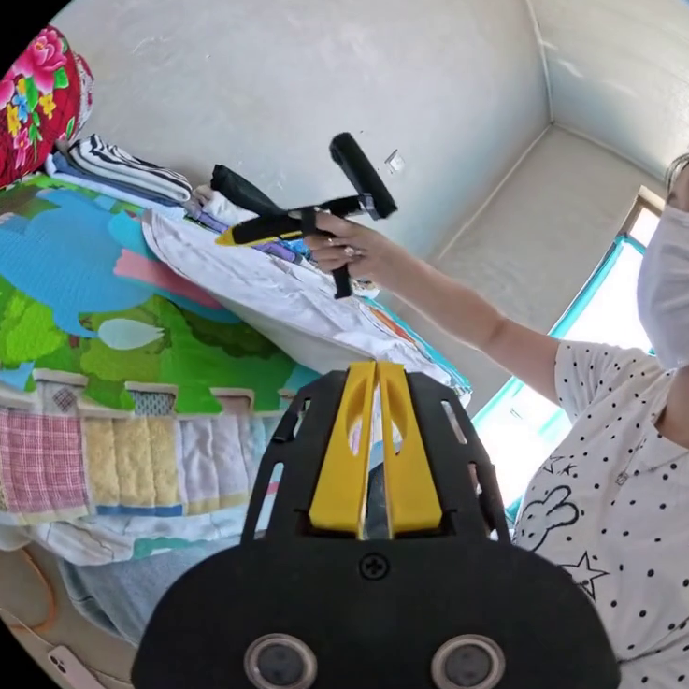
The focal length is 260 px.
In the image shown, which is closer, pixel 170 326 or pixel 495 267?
pixel 170 326

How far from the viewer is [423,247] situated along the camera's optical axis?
6.484 feet

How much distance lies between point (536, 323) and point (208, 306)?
2.122 m

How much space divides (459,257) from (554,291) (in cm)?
85.1

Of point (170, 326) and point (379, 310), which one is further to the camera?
point (379, 310)

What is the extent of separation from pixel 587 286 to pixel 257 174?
2394 millimetres

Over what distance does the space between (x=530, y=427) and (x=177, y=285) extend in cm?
245.1

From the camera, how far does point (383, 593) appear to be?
0.037 meters

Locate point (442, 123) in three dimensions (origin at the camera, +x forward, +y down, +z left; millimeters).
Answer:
(1206, -1349, -539)

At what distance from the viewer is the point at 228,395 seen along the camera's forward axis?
26.3 cm

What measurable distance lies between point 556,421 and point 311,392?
8.052 feet

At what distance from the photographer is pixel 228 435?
0.251 m

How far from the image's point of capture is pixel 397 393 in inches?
3.93

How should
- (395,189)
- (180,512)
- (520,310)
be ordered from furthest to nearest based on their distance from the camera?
1. (520,310)
2. (395,189)
3. (180,512)

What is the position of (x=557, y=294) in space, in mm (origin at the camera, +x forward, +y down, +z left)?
(1613, -424, -1641)

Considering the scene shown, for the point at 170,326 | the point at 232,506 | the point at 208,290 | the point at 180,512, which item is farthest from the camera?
the point at 208,290

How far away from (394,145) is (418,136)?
0.584 ft

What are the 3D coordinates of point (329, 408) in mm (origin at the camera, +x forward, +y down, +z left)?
(94, 23, 6)

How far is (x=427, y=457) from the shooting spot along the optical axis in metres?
0.073

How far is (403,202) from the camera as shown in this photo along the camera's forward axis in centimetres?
154.2

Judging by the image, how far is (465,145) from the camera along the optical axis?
1.408 m

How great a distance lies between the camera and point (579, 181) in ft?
4.874

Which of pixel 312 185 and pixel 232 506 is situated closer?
pixel 232 506
